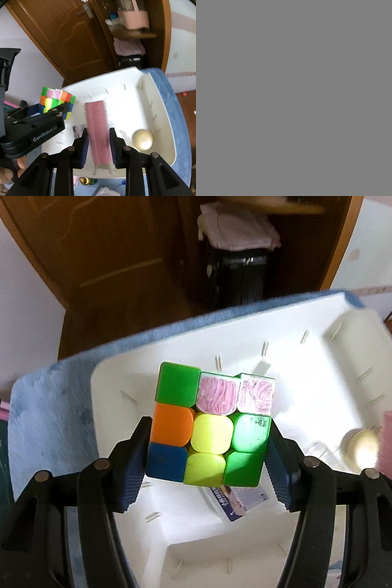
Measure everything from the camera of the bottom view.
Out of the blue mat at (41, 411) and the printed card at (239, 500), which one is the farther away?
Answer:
The blue mat
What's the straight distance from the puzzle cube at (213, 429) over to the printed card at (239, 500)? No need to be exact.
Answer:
About 5 in
